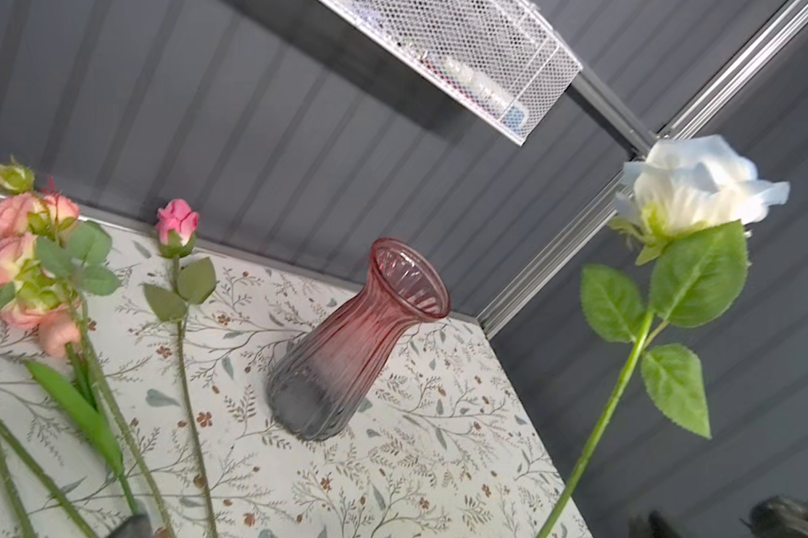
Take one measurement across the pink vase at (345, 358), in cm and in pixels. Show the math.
True span: about 22.4 cm
Endpoints: (287, 429), (426, 260)
Apparent span = sqrt((426 - 287)^2 + (429 - 260)^2) = 219 px
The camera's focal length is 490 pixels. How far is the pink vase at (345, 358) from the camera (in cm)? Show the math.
Distance from the camera = focal length * true span / apparent span = 490 * 22.4 / 219 = 50.1 cm
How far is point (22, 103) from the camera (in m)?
0.504
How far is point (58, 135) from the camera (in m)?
0.537
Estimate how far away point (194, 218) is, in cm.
59.9
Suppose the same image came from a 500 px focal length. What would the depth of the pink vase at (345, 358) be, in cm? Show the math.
Distance from the camera = focal length * true span / apparent span = 500 * 22.4 / 219 = 51.1 cm
